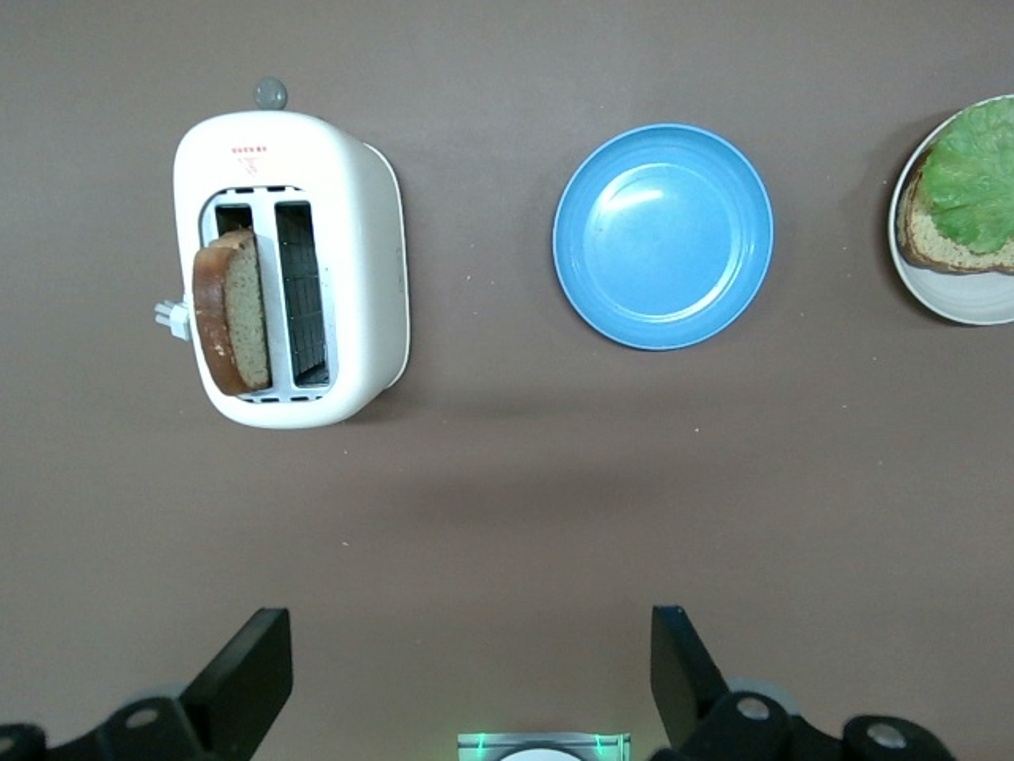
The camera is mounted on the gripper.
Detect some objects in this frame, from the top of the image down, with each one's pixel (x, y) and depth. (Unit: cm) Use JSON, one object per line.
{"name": "green lettuce leaf", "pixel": [967, 186], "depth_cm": 52.5}
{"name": "white toaster", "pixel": [322, 205], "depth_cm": 41.3}
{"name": "blue plate", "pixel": [663, 237], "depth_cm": 56.2}
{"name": "bread slice", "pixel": [919, 240], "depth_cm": 55.2}
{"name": "bread slice", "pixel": [227, 295], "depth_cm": 38.0}
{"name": "white plate", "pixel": [976, 298], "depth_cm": 56.8}

